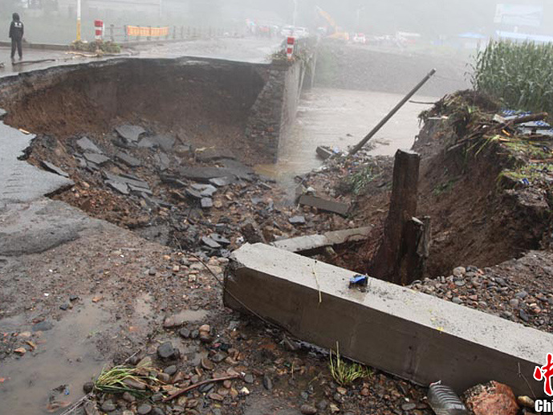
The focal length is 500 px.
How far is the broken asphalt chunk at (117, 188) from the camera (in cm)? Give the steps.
Endpoints: (106, 180), (129, 193)
Physical size: about 45.6 cm
Size in the image = sqrt((129 - 106)^2 + (193 - 180)^2) = 26 px
Distance = focal length * physical size / size in the image = 500 * 45.6 / 26 = 876.9 cm
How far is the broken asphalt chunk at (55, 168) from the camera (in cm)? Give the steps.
Endpoints: (40, 163), (69, 175)
Physical size: about 40.2 cm
Size in the image = sqrt((69 - 40)^2 + (175 - 163)^2) = 31 px
Distance = focal length * physical size / size in the image = 500 * 40.2 / 31 = 648.4 cm
